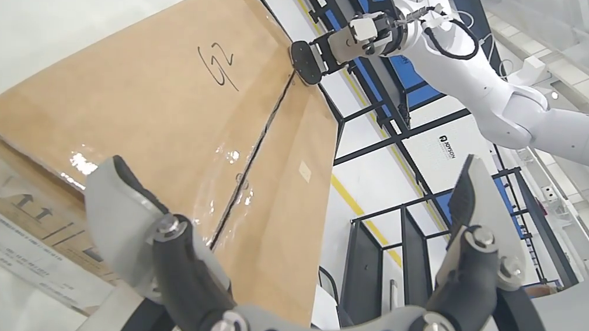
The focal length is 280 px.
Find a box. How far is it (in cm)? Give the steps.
Location: (185, 93)
Endpoints: (108, 38), (264, 302)
Apparent size = √((264 - 108)² + (302 - 38)²) = 307 px
Actual size ≈ 19.4 cm
Depth = focal length × actual size / apparent size = 280 × 19.4 / 307 = 17.7 cm
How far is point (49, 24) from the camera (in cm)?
27.2
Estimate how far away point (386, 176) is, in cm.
286.1
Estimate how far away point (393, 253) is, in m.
2.234
